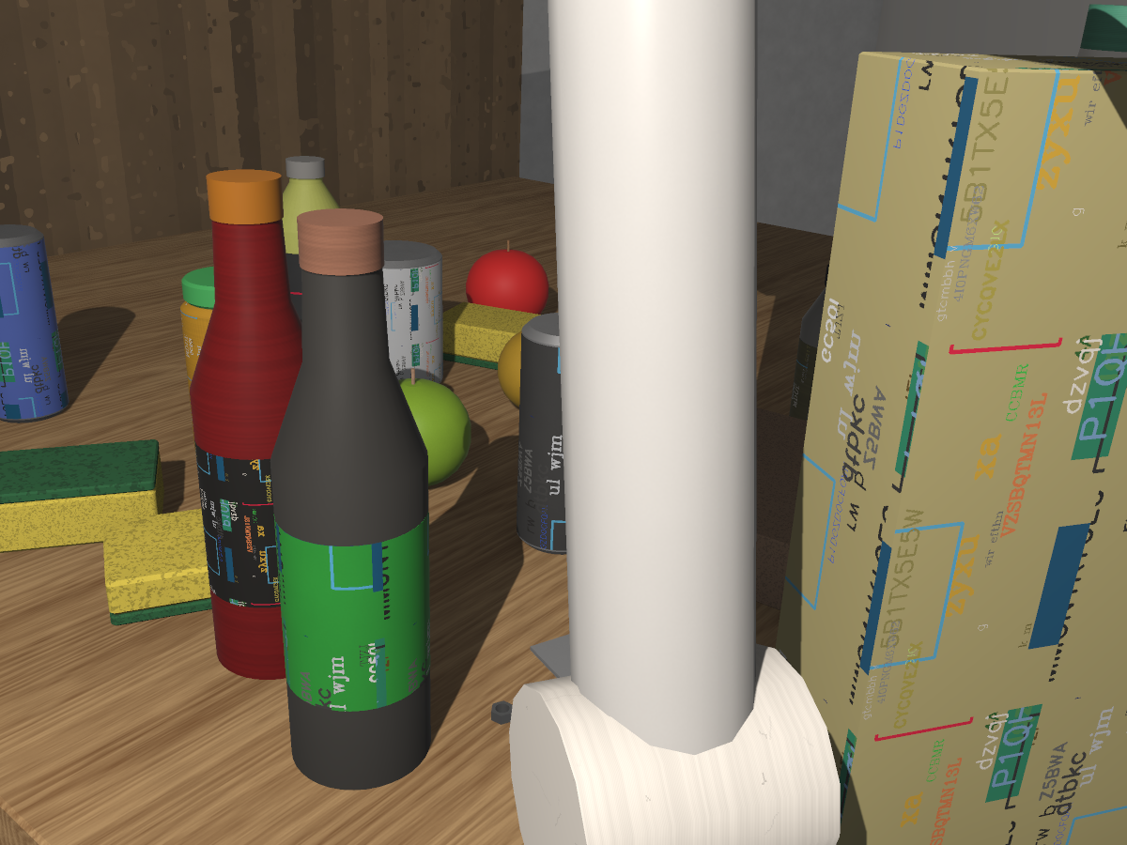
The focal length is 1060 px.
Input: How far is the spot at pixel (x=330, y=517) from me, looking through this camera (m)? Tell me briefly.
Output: Maybe 0.388 meters.
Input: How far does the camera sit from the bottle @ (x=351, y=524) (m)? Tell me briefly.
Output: Approximately 0.390 meters.
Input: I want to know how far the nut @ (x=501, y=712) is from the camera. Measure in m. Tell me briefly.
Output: Close to 0.487 meters.
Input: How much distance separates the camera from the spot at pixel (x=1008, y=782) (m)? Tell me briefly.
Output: 0.385 meters or so.
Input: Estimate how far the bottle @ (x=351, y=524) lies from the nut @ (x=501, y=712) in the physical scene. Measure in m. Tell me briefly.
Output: approx 0.145 meters
